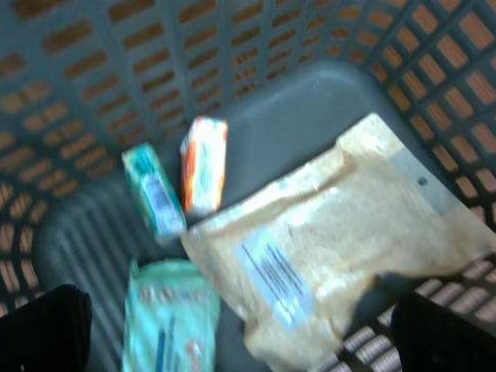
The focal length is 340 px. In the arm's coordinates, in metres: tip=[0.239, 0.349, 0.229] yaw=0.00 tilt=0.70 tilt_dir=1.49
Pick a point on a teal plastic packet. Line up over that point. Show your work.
Teal plastic packet: pixel (172, 299)
Spot straight below the gripper: (222, 282)
Error right in the picture: about -0.041 m
Error up in the picture: about -0.014 m
Picture right, in the arm's axes = (cos(yaw), sin(yaw)) = (cos(0.00), sin(0.00)) = (1.000, 0.000)
Picture up, in the arm's axes = (-sin(yaw), cos(yaw)) = (0.000, 1.000)
Move = error right * picture right + error up * picture up = -0.041 * (1.000, 0.000) + (-0.014) * (0.000, 1.000) = (-0.041, -0.014) m
New position = tip + move = (0.239, 0.349) + (-0.041, -0.014) = (0.198, 0.335) m
Distance to move = sqrt((-0.041)^2 + (-0.014)^2) = 0.043 m
Lined up before moving (within 0.02 m)? 0.043 >= 0.02, so no
